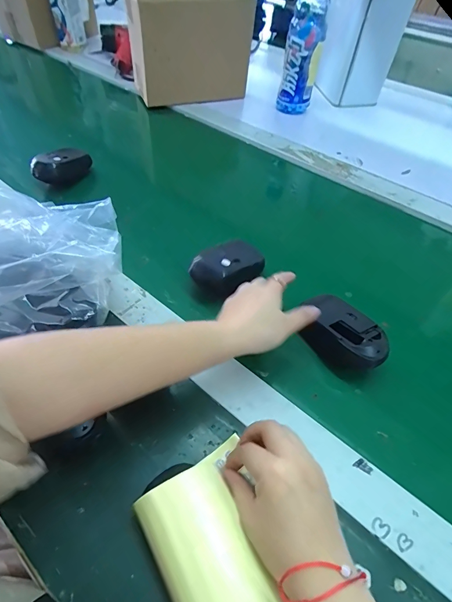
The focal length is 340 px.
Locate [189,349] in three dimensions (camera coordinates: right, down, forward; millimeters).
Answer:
(-30, 41, 274)

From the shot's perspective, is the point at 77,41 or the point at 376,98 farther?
the point at 77,41

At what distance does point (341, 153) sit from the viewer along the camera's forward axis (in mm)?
673

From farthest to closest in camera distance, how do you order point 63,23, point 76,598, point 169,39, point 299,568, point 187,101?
point 63,23 → point 187,101 → point 169,39 → point 76,598 → point 299,568

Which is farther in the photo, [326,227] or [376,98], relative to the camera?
[326,227]

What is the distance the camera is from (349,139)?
0.722 m

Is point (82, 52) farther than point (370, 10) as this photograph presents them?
Yes

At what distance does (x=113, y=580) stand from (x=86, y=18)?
127.5 centimetres

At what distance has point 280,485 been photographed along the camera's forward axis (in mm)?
215

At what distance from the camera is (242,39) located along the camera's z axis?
75.3 cm

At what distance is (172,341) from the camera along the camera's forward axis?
0.267 meters

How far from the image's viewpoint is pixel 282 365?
0.410 meters

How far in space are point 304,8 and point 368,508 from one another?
2.630 ft

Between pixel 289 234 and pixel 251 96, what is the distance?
342mm

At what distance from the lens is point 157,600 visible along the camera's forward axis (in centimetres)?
22.2

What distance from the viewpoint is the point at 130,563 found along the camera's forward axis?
0.768 ft

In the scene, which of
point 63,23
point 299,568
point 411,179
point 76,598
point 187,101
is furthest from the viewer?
point 63,23

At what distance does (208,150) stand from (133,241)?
14.33 inches

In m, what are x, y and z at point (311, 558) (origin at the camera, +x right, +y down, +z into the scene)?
(0.052, 0.158, 0.197)

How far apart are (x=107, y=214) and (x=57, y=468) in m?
0.253

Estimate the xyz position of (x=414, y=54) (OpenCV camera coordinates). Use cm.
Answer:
(46.5, -60.6, 95.7)

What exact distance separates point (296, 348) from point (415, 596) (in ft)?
0.763

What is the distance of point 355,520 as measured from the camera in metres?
0.270
